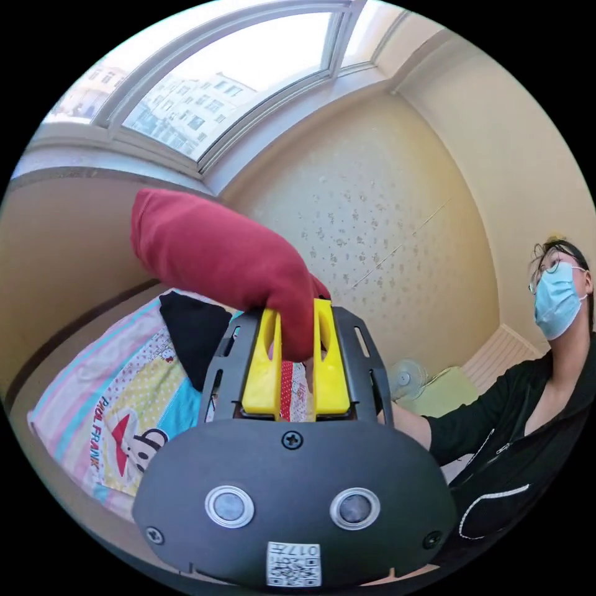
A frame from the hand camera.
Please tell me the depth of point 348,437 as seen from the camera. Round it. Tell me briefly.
Looking through the camera, point 348,437 is about 5cm away.
